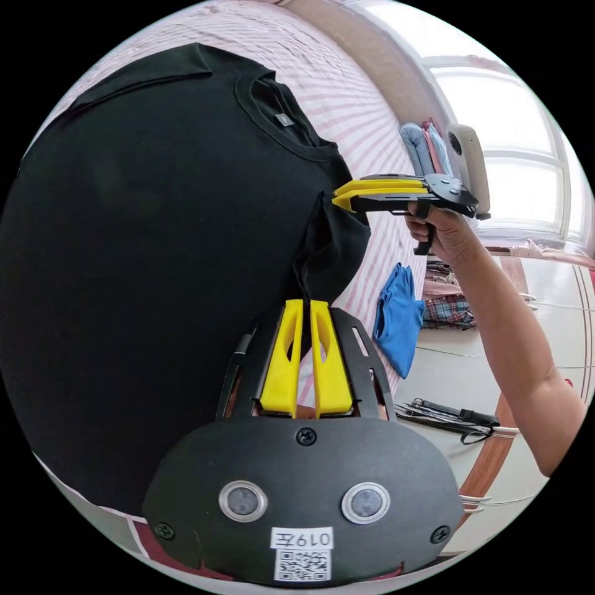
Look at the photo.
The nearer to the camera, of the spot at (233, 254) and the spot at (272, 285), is the spot at (233, 254).
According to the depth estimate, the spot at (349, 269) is 24.1 cm from the camera.
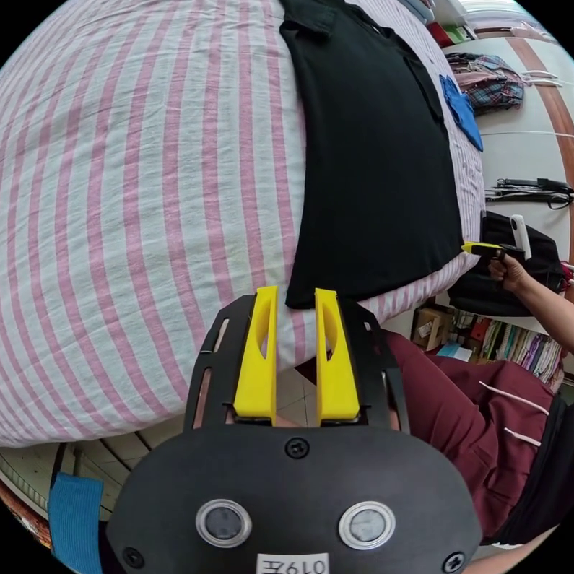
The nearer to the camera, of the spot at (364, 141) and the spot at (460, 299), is the spot at (364, 141).
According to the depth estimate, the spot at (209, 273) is 18.3 cm from the camera.
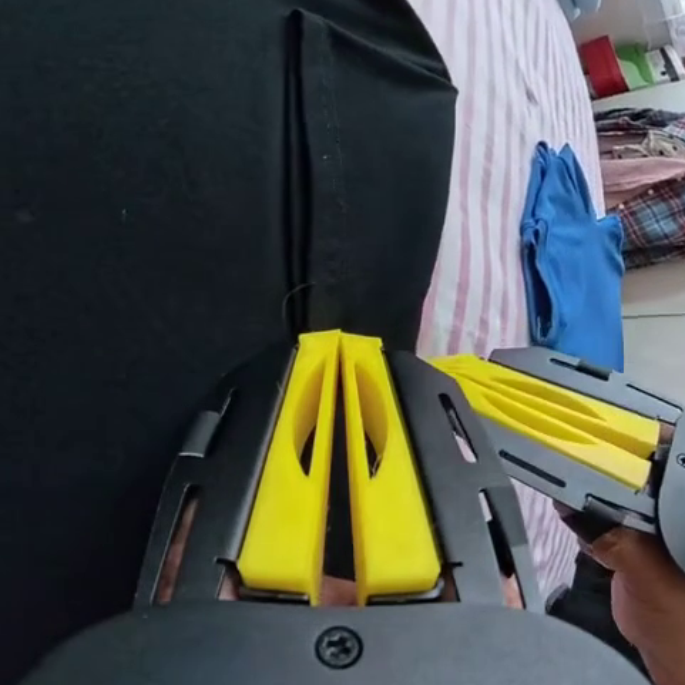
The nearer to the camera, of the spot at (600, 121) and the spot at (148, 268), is the spot at (148, 268).
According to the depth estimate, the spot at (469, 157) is 27.5 cm from the camera.
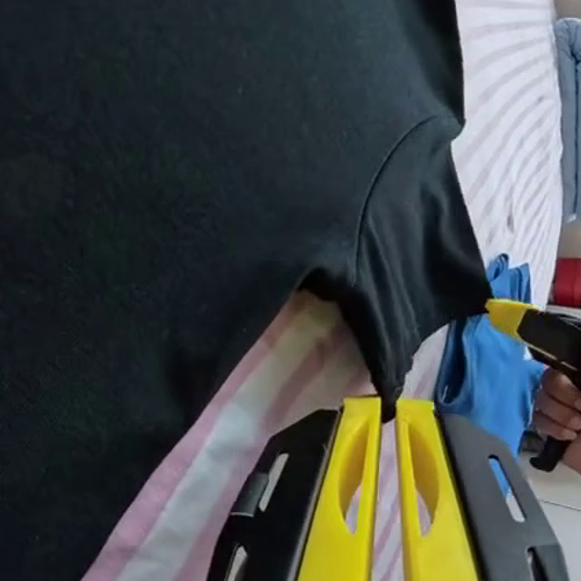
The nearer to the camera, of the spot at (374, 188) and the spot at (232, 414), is the spot at (232, 414).
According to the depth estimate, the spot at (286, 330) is 15.6 cm from the camera.
